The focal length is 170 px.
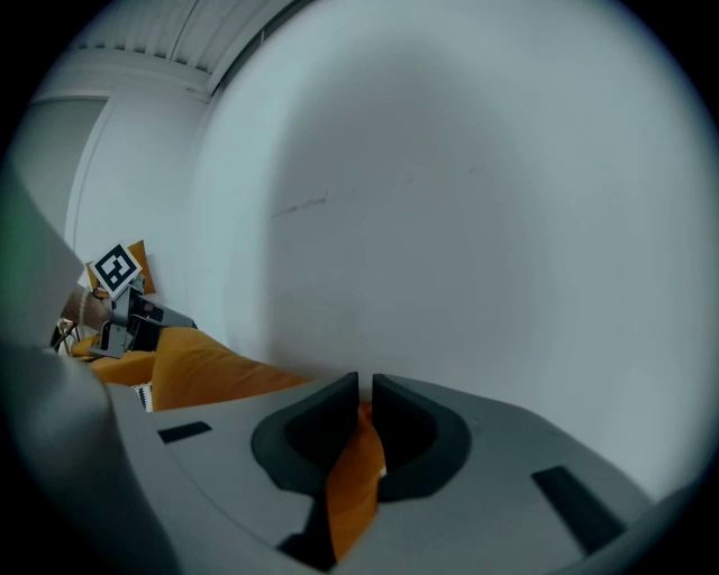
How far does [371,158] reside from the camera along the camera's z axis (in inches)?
5.00

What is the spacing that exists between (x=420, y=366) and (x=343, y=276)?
9.8cm

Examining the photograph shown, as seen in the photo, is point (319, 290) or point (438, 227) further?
point (319, 290)

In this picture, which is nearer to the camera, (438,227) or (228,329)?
(438,227)

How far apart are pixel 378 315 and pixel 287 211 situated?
0.528 ft

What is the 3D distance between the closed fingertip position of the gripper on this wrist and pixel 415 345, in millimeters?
49

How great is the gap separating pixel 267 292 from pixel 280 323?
0.048 metres

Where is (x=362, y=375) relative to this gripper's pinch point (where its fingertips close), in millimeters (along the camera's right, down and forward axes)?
(6, 30, 40)

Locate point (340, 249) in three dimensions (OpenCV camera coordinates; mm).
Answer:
(-19, -32, 148)

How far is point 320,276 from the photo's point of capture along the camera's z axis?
0.163 metres

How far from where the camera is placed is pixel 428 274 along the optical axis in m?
0.113

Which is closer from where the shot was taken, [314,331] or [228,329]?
[314,331]

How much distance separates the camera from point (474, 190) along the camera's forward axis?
0.303ft

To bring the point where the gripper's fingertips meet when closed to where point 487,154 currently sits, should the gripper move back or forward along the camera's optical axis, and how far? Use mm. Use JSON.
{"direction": "back", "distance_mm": 23}

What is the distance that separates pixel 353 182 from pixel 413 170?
0.177ft

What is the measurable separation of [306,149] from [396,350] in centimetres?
23.7

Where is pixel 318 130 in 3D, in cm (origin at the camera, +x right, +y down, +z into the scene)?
(-5.2, -18.2, 15.6)

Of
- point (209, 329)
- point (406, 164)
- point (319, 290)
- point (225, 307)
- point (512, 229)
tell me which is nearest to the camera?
point (512, 229)

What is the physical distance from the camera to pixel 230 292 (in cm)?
29.9

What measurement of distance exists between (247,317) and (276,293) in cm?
11.4

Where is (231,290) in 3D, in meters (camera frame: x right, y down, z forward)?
(-0.264, 0.010, 0.295)

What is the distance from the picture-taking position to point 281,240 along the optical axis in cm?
19.3

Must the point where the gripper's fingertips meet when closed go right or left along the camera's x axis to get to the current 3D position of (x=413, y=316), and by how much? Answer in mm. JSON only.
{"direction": "right", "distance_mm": 44}

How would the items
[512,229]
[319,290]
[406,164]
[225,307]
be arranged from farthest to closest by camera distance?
[225,307] → [319,290] → [406,164] → [512,229]

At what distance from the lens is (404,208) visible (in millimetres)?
118

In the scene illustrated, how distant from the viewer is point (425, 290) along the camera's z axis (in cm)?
11.5

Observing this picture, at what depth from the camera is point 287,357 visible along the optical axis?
0.674ft
